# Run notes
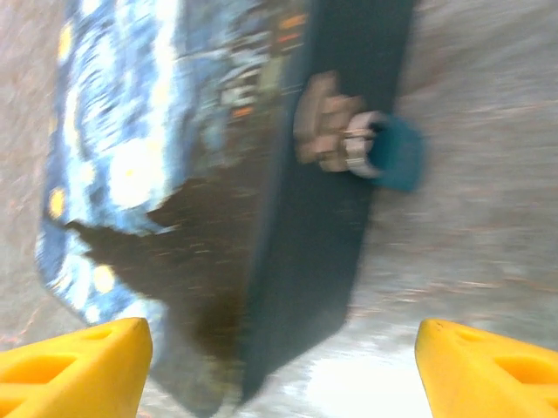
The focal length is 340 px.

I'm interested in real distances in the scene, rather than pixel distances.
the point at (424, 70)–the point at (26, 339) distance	0.43 metres
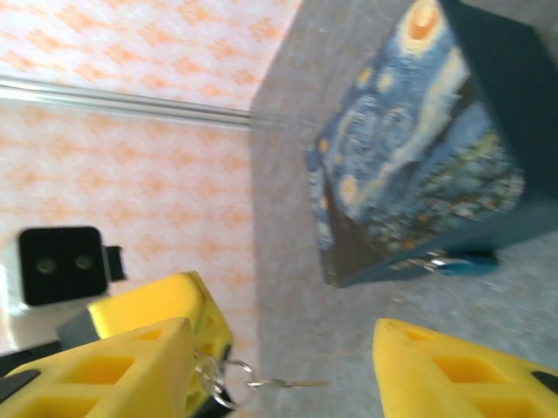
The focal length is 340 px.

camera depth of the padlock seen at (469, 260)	0.21 metres
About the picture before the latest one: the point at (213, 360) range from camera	0.09 metres
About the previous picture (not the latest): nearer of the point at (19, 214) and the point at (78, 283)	the point at (78, 283)
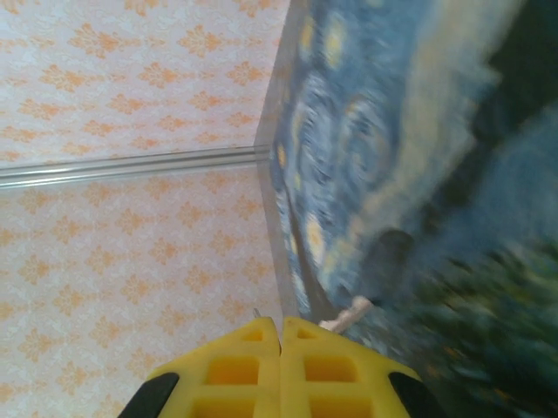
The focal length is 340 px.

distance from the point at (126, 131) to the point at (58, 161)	0.19 metres
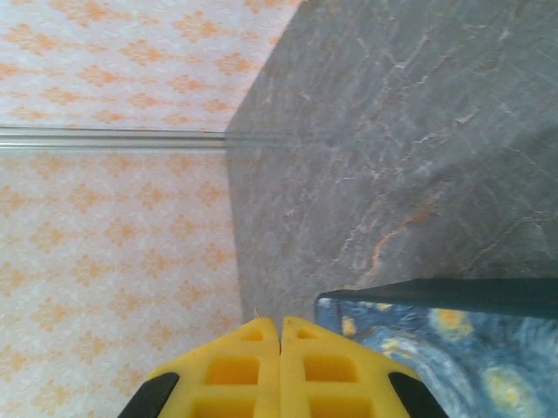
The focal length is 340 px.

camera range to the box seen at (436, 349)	0.12 metres
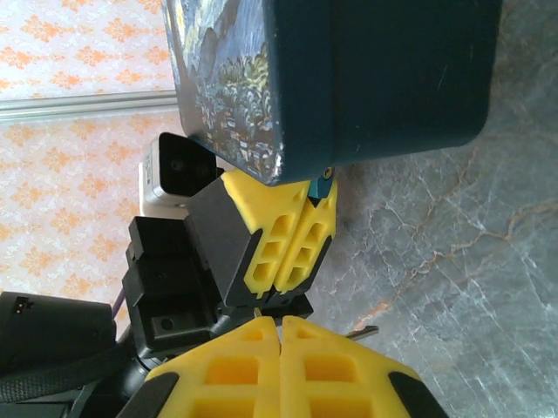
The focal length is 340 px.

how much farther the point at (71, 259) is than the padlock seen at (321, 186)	0.55 metres
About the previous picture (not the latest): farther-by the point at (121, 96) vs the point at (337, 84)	0.25 metres
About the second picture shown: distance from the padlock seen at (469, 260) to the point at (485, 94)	0.10 metres
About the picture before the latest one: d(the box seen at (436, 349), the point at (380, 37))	0.22 metres
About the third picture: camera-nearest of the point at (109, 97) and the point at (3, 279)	the point at (109, 97)
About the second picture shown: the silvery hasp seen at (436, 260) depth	0.21 metres
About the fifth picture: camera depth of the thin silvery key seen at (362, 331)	0.20 metres
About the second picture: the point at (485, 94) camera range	0.15 metres
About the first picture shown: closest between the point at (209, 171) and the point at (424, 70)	the point at (209, 171)
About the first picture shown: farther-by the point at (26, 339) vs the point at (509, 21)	0.23 metres
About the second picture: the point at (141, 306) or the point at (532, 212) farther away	the point at (532, 212)
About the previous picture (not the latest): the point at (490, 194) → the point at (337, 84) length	0.18 metres
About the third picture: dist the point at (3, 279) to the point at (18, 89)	0.40 metres
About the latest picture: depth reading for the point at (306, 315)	0.20 metres
